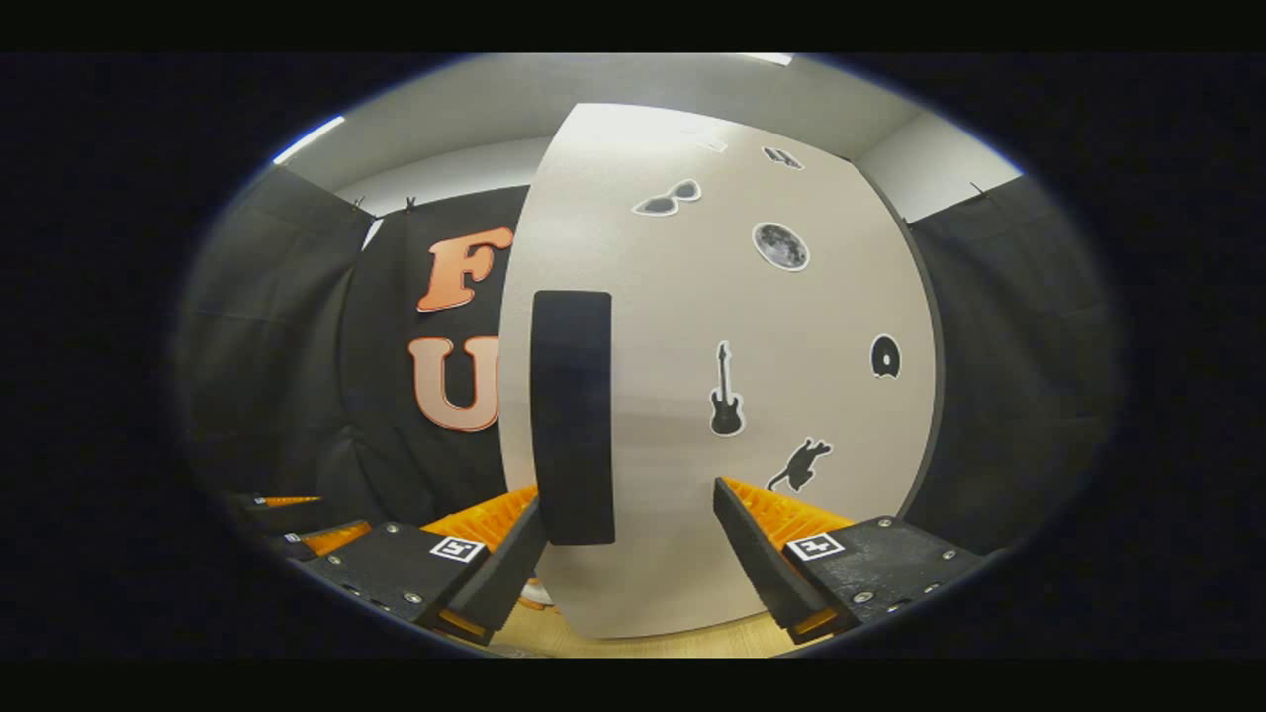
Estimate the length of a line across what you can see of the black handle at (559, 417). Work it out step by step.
Physical size ~ 3.2 cm
Edge pixels: (530, 418), (610, 417)
Size in the image = sqrt((610 - 530)**2 + (418 - 417)**2) = 80 px
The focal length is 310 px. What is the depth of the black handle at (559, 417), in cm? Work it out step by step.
Distance = focal length * physical size / size in the image = 310 * 3.2 / 80 = 12.4 cm
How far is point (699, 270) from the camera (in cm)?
17.4
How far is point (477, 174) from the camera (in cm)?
88.1
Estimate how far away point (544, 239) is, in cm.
15.9
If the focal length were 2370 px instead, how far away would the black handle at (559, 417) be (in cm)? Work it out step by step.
Distance = focal length * physical size / size in the image = 2370 * 3.2 / 80 = 94.8 cm
